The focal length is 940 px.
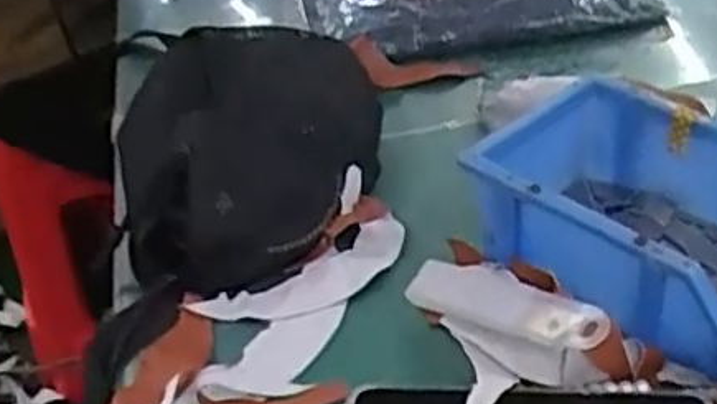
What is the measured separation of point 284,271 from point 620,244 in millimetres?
197

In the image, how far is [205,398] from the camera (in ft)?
1.511

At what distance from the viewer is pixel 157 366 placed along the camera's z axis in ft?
1.565

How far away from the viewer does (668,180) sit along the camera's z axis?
506 millimetres

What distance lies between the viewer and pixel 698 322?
0.410 metres

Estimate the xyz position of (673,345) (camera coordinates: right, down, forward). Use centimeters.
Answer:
(14.9, 6.8, 42.8)

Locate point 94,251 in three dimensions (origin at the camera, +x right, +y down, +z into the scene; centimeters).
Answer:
(-37.9, 7.4, 142.6)

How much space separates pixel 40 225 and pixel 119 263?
0.913 meters

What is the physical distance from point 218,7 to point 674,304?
0.593 m

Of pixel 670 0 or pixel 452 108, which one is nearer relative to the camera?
pixel 452 108

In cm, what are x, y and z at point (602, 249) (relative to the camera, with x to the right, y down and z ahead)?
(11.7, 2.3, 43.8)

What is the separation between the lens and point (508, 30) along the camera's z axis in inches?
29.17

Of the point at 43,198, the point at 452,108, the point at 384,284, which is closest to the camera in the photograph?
the point at 384,284

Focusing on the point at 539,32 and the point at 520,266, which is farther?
the point at 539,32

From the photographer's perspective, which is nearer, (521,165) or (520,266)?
(520,266)

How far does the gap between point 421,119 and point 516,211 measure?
0.212 meters

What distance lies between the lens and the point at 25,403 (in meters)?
1.421

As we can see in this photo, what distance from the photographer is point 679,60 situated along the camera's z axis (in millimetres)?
723

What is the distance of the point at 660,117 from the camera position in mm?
512

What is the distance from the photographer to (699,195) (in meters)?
0.497

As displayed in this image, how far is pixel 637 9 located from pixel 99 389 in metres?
0.519

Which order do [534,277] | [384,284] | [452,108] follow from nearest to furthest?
[534,277] < [384,284] < [452,108]

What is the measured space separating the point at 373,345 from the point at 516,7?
36.1cm
